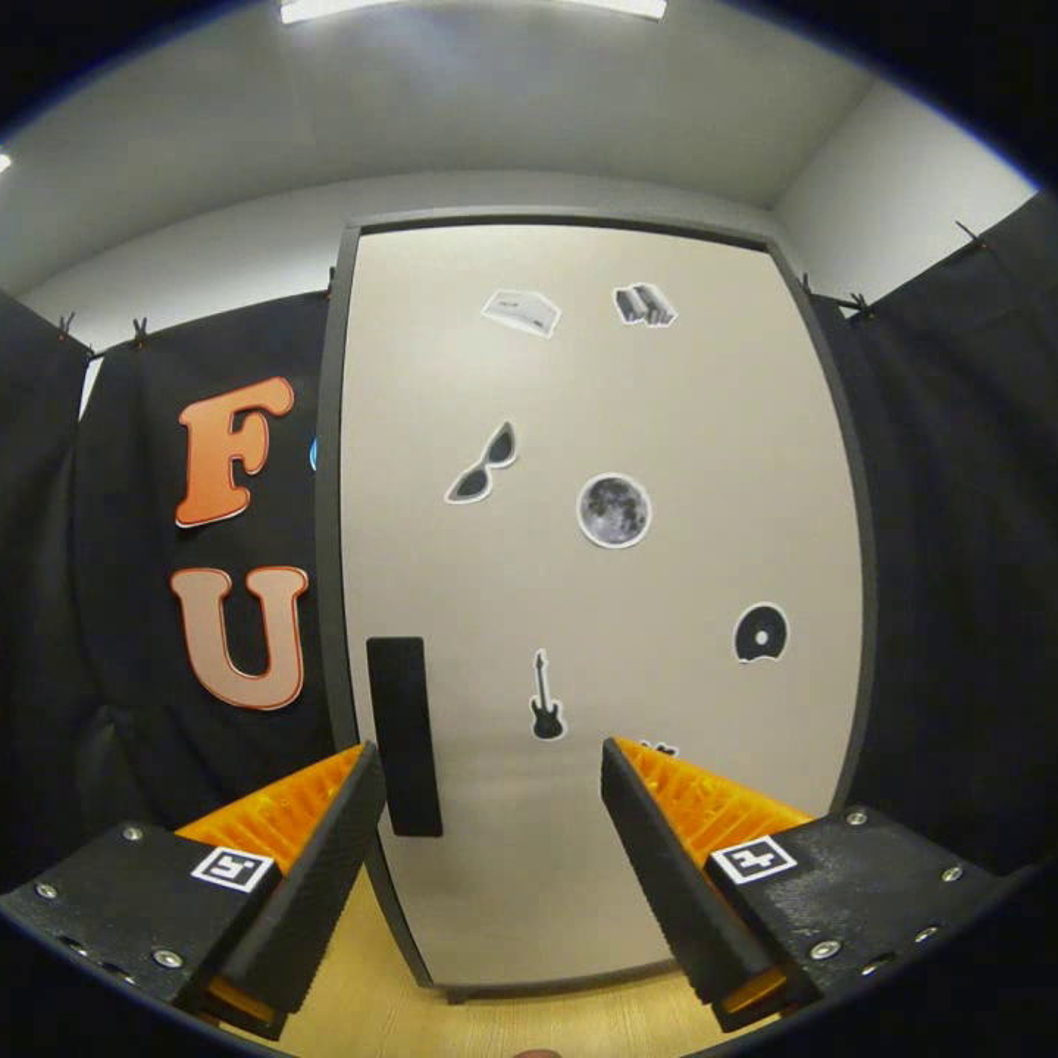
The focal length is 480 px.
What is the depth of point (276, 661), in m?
0.751
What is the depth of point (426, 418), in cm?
28.7
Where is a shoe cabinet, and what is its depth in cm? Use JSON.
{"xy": [598, 588], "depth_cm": 27.4}
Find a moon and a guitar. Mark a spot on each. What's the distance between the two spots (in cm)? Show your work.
Moon: at (614, 510), depth ≈ 27.8 cm
Guitar: at (541, 703), depth ≈ 27.0 cm
Offset in the image plane ≈ 13.7 cm
Depth offset = 27.8 - 27.0 = 0.8 cm
Total distance = √(offset in the image plane² + depth offset²) = √(13.7² + 0.8²) = 13.7 cm
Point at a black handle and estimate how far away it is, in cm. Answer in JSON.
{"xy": [403, 735], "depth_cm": 27.4}
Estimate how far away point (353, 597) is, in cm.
28.4
